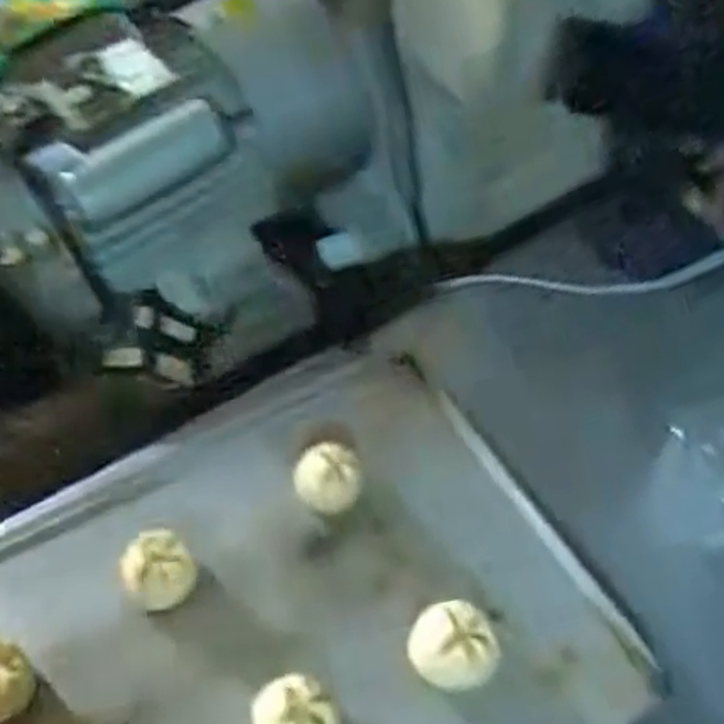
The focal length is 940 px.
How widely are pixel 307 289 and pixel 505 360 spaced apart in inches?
8.35

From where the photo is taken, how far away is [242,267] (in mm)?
899

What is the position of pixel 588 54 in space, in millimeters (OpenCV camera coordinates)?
(211, -286, 860)

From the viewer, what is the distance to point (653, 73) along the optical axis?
2.849ft

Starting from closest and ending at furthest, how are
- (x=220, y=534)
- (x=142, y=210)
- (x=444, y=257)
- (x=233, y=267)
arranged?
(x=220, y=534) < (x=142, y=210) < (x=233, y=267) < (x=444, y=257)

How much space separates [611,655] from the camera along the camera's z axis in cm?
64.4

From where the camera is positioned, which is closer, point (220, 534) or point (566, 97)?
point (220, 534)

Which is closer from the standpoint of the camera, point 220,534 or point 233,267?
point 220,534

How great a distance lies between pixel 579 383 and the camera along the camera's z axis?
93.8 centimetres

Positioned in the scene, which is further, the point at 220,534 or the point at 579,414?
the point at 579,414

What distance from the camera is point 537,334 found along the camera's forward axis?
91.6 cm

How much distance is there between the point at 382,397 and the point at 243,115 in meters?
0.27

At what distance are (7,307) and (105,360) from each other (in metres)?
0.09

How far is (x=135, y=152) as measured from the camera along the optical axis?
0.73 metres

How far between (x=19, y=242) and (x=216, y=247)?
0.18 metres

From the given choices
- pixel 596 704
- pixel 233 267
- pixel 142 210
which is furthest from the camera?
pixel 233 267

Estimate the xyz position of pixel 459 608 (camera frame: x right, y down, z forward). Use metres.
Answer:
(0.063, 0.159, 0.616)

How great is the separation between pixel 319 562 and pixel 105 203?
0.33 m

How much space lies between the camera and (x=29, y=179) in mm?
744

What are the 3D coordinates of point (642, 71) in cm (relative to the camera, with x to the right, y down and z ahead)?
(26.4, -27.3, 86.8)

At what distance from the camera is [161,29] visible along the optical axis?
833 mm

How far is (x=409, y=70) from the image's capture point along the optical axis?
2.877 feet

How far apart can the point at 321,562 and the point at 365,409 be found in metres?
0.13
